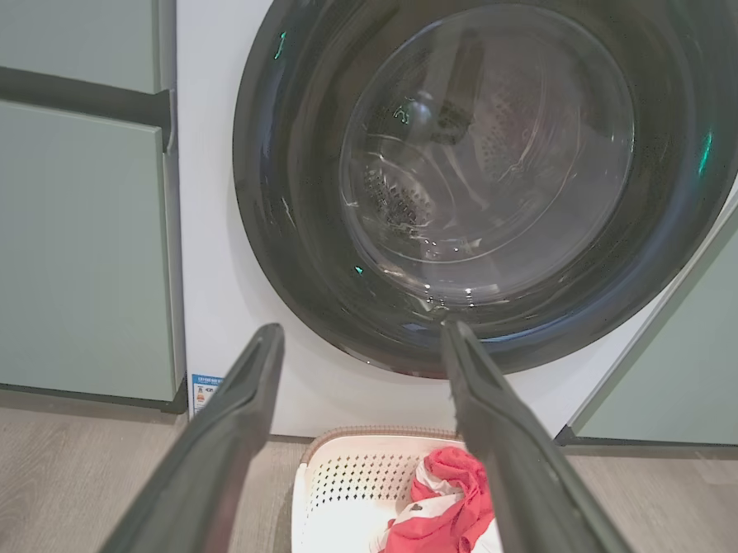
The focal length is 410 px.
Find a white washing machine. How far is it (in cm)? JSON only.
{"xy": [473, 159], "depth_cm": 43.6}
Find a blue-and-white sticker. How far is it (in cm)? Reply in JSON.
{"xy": [201, 380], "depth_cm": 57.1}
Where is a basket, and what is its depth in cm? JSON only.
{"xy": [360, 463], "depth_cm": 57.3}
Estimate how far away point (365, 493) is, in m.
0.603
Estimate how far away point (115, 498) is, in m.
0.563
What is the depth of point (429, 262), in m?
0.502
